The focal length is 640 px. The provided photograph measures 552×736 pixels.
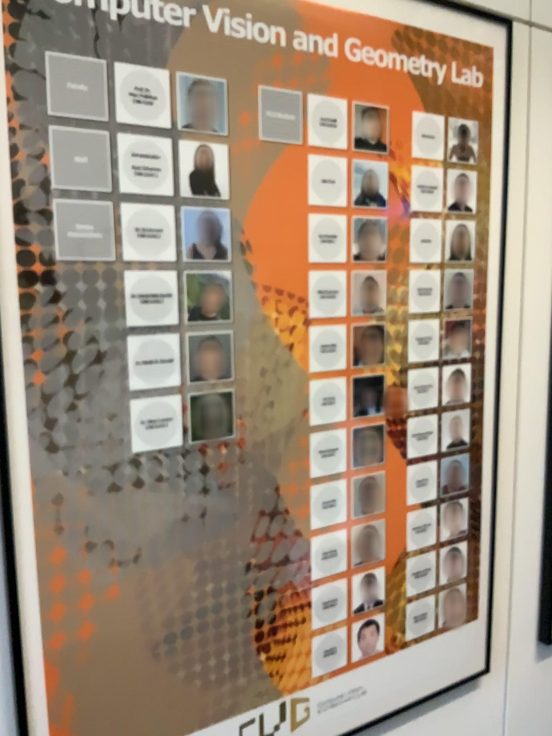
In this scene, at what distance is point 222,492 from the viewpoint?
3.18 ft

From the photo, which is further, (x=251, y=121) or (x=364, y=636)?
(x=364, y=636)

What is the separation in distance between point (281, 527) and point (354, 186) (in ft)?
1.86

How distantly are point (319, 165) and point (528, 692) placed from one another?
1.27 metres

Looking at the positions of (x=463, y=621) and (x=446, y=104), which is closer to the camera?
(x=446, y=104)

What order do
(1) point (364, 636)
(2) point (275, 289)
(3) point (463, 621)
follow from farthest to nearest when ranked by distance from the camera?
(3) point (463, 621) → (1) point (364, 636) → (2) point (275, 289)

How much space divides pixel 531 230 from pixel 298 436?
0.67 metres

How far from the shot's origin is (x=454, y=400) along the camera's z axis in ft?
3.97

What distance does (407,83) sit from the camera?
107 cm

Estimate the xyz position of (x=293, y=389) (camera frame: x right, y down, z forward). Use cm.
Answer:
(3, 3, 101)

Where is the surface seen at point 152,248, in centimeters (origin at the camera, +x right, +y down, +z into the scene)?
(-17, -16, 87)

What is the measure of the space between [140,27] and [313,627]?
958 millimetres

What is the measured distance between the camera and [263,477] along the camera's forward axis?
1004 millimetres

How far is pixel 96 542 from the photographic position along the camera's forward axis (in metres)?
0.88

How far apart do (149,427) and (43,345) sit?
0.18 meters

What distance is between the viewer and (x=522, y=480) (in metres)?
1.37

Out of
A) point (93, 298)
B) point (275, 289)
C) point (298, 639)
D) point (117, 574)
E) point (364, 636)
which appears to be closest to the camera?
point (93, 298)

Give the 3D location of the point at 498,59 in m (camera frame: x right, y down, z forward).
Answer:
(0.41, -0.57, 1.17)

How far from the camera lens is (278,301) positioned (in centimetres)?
98

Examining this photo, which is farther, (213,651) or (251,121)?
(213,651)

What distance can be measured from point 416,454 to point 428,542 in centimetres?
18

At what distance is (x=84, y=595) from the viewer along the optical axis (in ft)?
2.88

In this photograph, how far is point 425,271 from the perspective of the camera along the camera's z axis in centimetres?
113
